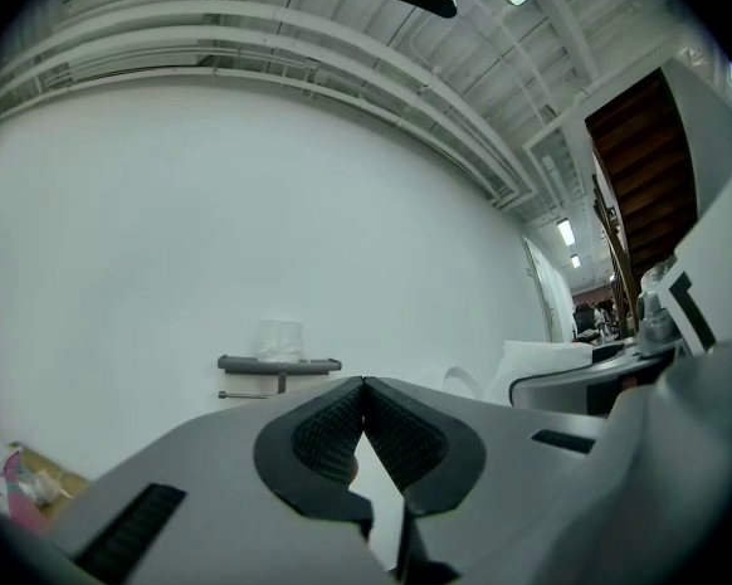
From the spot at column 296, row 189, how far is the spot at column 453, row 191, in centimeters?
Looks like 134.4 centimeters.
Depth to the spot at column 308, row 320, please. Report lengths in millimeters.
Looks like 567 millimeters.
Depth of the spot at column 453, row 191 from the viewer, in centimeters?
I'd say 142.4 centimeters.
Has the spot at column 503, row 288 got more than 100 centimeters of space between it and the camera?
yes
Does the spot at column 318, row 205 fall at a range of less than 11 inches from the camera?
no
